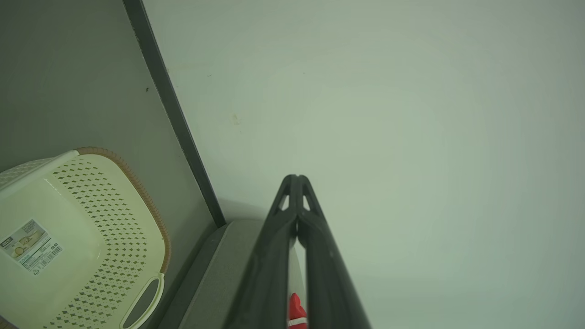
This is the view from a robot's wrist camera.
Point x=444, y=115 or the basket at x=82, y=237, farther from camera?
Point x=444, y=115
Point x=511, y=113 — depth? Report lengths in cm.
38.0 cm
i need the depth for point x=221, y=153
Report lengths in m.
0.545 m
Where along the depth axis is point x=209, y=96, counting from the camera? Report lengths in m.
0.483 m
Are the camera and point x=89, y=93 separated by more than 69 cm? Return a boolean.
False
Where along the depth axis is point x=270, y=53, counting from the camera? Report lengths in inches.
16.5 in
